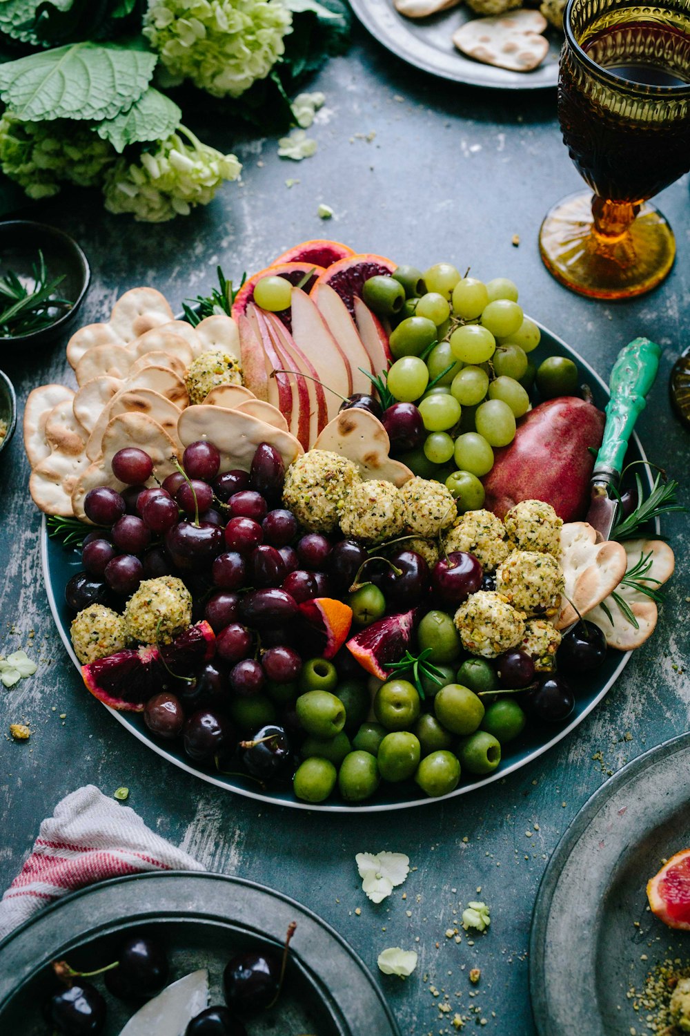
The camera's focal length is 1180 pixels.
**The pistachio-crusted cheese ball near (319, 488) — how wide is it in reality in centimetres?**
4.0 cm or so.

**the assorted fruit platter broader than 20 cm
(Y/N)**
Y.

**How long is the cracker near (234, 435) from one end to the other in centimetres?**
I'd put the cracker near (234, 435) at 6.5 cm.

**Depth to the whole red pear, please. Answer in centimetres.**
62.1 cm.

